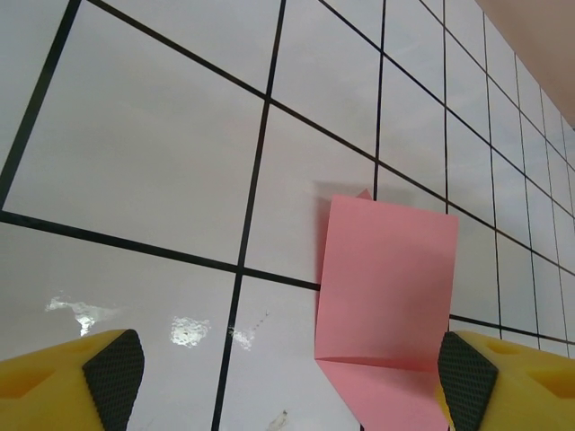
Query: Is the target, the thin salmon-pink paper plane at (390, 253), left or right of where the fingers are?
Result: right
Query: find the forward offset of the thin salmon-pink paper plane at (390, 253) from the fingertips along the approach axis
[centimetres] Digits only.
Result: 11.6
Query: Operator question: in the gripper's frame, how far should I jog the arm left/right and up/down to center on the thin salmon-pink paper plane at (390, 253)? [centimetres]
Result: right 6.2; down 4.4
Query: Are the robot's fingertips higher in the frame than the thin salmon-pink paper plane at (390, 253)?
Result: no
